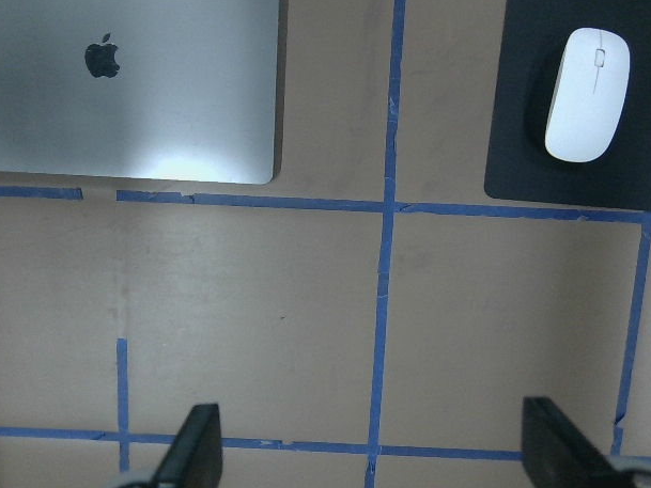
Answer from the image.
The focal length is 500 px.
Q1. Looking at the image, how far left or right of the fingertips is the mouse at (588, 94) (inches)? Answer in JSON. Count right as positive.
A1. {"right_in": 8.0}

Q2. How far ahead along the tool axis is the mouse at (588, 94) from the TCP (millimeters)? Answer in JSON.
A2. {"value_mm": 273}

